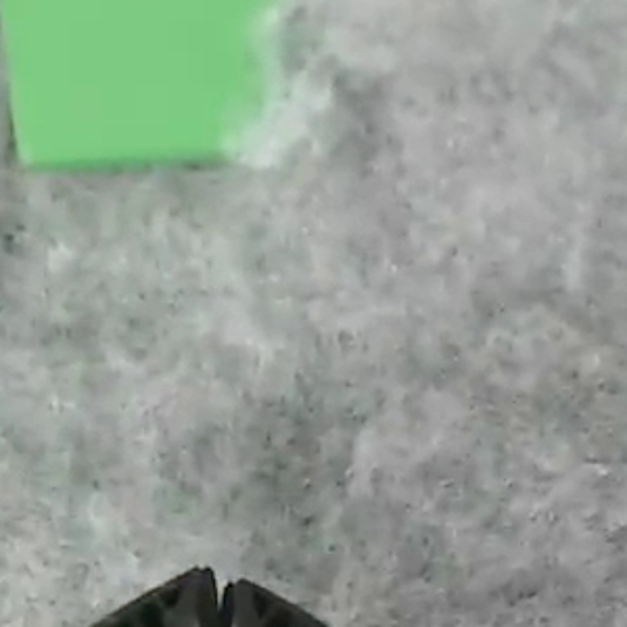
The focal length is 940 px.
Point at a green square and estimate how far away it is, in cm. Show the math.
Position in the image: (138, 47)
Endpoints: (7, 60), (268, 60)
Apparent size = 268 − 7 = 261 px
True size ≈ 3.2 cm
Depth = focal length × true size ÷ apparent size = 940 × 3.2 ÷ 261 = 11.5 cm
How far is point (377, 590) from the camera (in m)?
0.146
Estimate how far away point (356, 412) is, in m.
0.140
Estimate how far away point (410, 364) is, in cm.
13.9
